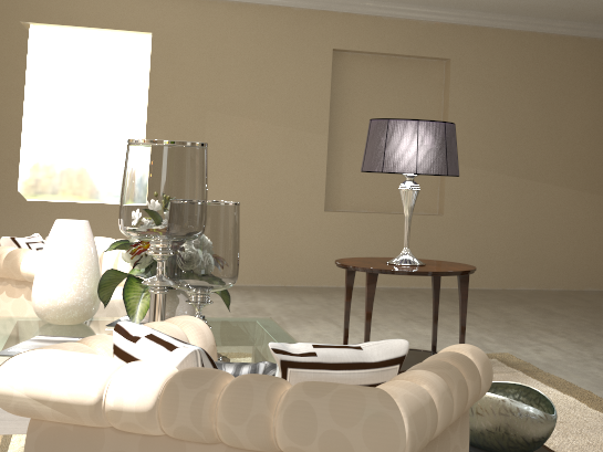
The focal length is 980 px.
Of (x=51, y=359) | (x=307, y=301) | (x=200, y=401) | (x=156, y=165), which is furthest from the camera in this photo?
(x=307, y=301)

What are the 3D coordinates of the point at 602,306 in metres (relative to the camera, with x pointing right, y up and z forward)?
(2.30, -0.63, 7.43)

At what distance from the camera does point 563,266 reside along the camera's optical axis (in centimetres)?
847

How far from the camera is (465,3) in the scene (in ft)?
25.6

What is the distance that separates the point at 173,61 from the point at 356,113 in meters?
1.57

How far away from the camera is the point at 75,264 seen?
3758mm

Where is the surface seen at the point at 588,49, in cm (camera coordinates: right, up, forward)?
(254, 156, 839)

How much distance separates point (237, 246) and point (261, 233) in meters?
4.79

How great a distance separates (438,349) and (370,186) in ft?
10.1

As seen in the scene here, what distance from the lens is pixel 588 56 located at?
27.6ft

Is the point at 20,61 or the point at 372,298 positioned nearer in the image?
the point at 372,298

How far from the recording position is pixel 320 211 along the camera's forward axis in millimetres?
8021

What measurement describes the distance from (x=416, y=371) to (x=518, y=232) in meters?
6.68

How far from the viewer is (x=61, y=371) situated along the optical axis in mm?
1939

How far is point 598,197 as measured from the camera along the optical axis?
8499 millimetres

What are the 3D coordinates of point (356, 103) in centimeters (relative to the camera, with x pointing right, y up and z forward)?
(46, 103, 817)

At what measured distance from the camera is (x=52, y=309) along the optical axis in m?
3.75

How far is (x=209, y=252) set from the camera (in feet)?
10.1

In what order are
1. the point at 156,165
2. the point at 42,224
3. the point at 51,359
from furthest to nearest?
the point at 42,224
the point at 156,165
the point at 51,359

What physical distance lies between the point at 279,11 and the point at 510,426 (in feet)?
18.6

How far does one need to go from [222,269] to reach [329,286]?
5.01 metres

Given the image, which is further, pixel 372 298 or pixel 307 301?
pixel 307 301

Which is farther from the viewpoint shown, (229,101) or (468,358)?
(229,101)
